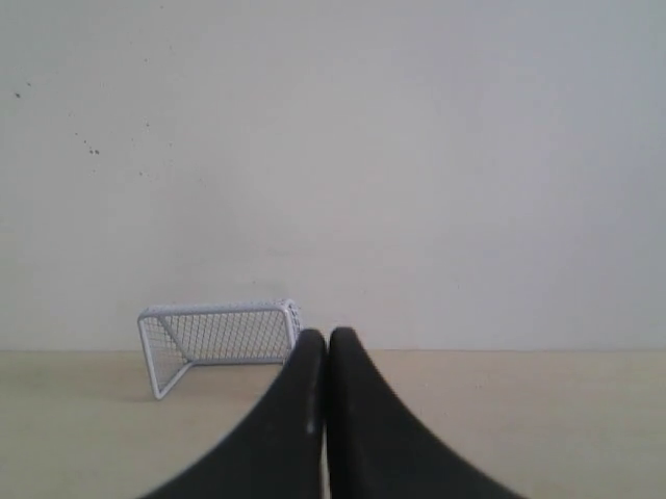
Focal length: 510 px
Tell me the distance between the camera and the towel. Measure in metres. I can't spot any towel.
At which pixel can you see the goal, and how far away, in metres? (213, 333), 0.752 m
